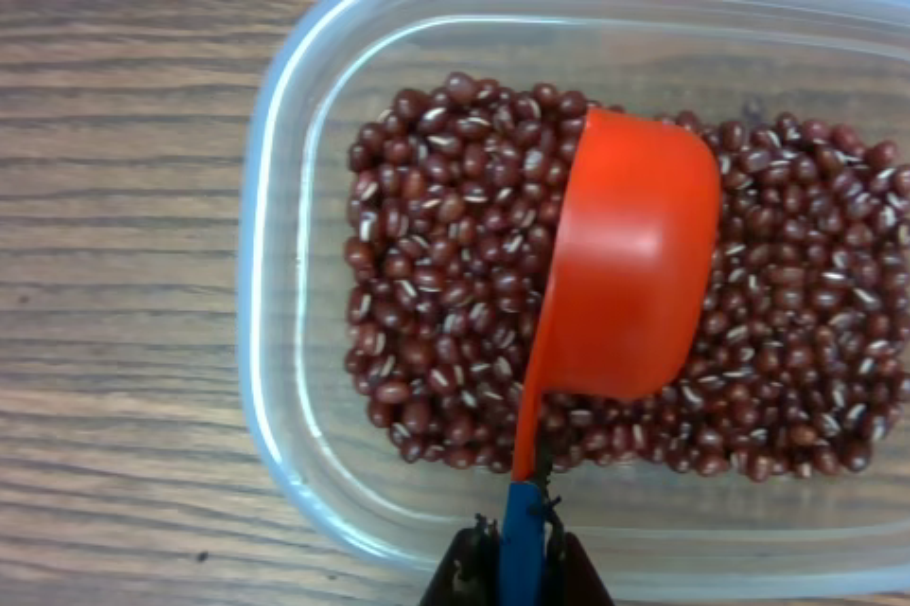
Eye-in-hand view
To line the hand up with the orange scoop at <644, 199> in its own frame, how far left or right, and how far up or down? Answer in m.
It's 0.020 m to the right and 0.047 m up.
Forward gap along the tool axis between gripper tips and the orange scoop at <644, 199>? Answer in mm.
Close to 43 mm.
